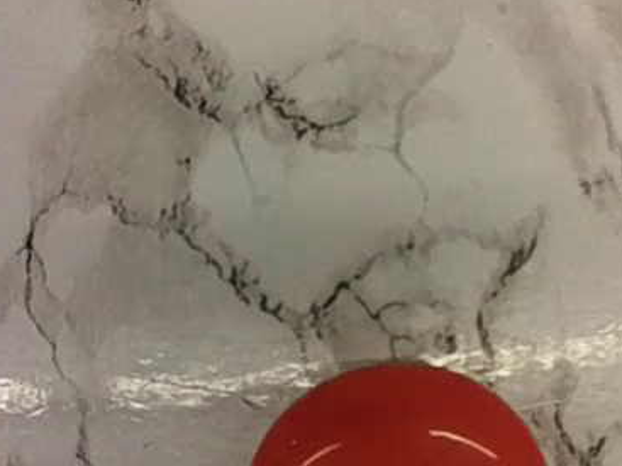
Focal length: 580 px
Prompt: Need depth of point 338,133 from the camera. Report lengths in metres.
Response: 0.109 metres

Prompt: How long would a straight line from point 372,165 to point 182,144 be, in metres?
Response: 0.037 metres

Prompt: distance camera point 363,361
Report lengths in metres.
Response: 0.101 metres

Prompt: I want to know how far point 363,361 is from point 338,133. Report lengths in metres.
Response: 0.042 metres

